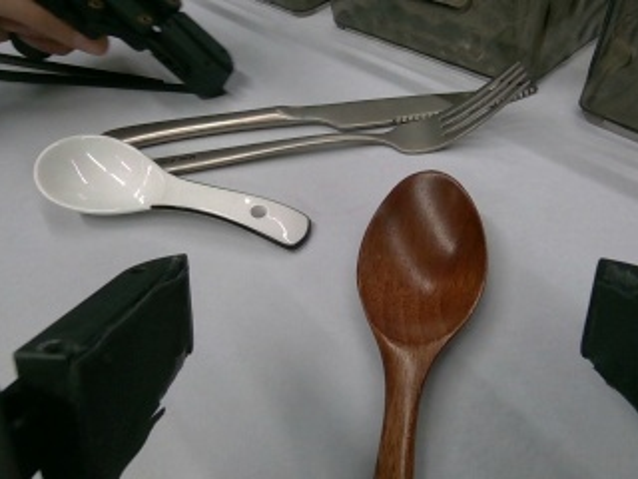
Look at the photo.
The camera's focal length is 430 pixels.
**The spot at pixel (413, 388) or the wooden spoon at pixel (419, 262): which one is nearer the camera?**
the spot at pixel (413, 388)

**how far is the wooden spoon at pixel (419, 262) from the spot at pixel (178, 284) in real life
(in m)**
0.083 meters

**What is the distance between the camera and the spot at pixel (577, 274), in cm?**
13.6 centimeters

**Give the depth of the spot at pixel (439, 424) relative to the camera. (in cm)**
11.6 centimeters

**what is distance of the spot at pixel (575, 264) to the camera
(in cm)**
13.9 centimeters

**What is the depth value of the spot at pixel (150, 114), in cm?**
26.0 centimeters

